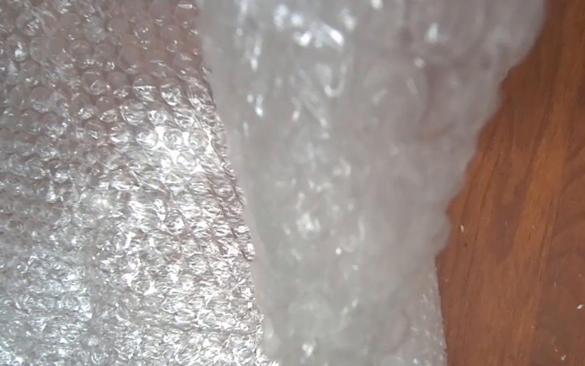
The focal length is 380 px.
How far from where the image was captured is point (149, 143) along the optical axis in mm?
160

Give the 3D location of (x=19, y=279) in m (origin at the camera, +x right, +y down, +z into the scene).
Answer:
(-0.123, 0.042, 0.180)

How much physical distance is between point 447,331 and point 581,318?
0.224 ft

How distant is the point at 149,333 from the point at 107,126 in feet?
0.30

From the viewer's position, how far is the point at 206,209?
163 mm

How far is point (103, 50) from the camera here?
6.12 inches

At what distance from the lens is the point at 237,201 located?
6.38 inches

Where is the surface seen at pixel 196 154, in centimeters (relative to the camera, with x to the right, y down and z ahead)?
(-3.8, -1.0, 15.9)

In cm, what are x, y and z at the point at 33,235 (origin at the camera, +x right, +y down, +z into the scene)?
(-11.2, 2.3, 17.4)

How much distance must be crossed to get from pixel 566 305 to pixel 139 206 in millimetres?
208

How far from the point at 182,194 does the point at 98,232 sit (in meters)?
0.04

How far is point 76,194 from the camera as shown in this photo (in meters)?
0.17

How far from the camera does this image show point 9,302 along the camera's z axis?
0.18 metres

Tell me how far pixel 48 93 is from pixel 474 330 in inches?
8.50

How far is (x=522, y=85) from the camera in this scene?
0.15 meters

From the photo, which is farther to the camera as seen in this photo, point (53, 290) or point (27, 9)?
point (53, 290)

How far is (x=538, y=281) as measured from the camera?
173mm

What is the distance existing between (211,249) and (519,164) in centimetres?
14.2

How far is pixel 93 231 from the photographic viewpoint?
17.1 centimetres

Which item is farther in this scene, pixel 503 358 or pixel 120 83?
pixel 503 358

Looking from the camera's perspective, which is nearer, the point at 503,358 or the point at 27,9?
the point at 27,9
